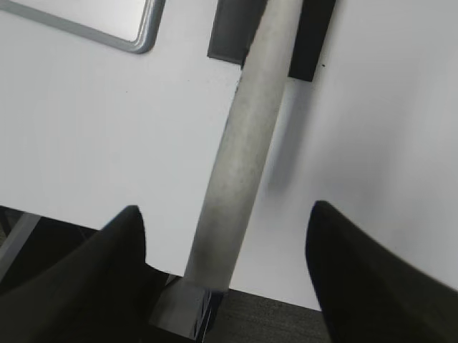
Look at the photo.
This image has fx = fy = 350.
Where in the image do you see the handle, and how far from the camera (in centimetres)? It may not be in the frame, in which case answer null. (240,153), 12.0 cm
Relative to the gripper's current aim, how far over and up or down is the board at (135,39)? It may not be in the frame, in which case answer null. Left 6.2 cm, then up 4.6 cm.
